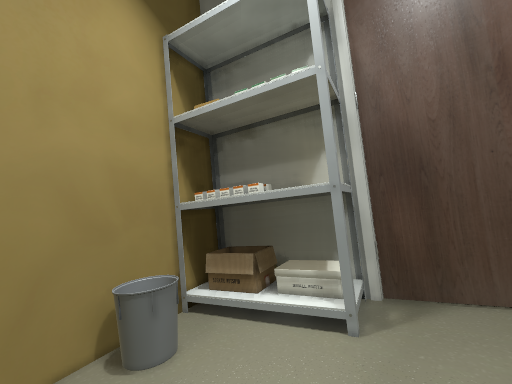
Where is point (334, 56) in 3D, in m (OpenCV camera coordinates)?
(0.437, -0.754, 1.361)

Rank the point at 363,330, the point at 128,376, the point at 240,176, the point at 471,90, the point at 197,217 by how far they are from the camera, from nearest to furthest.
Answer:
1. the point at 128,376
2. the point at 363,330
3. the point at 471,90
4. the point at 197,217
5. the point at 240,176

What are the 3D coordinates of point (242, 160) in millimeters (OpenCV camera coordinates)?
(-91, -213, 1653)

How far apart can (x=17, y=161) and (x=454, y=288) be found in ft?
5.917

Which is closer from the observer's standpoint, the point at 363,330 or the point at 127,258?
the point at 363,330

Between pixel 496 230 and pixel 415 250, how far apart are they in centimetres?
31.5

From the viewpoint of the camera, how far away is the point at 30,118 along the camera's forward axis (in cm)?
86.1

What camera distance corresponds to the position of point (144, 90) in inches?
51.54

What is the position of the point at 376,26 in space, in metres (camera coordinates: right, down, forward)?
(0.633, -0.870, 1.286)

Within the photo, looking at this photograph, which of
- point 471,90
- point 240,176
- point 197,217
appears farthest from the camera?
point 240,176

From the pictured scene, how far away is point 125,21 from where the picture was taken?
125.7cm

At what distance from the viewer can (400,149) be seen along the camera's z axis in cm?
122.3

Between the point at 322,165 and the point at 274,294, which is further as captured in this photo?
the point at 322,165

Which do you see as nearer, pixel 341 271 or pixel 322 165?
pixel 341 271

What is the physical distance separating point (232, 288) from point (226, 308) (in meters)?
0.138

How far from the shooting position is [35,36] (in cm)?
90.4

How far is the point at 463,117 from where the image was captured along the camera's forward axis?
1.109 m

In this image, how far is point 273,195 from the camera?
110.4 cm

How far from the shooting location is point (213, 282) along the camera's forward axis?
4.436ft

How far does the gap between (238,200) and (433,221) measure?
927 mm

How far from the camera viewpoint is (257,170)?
1.597 metres

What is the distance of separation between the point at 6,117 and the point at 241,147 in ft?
3.673

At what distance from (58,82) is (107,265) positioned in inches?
29.64
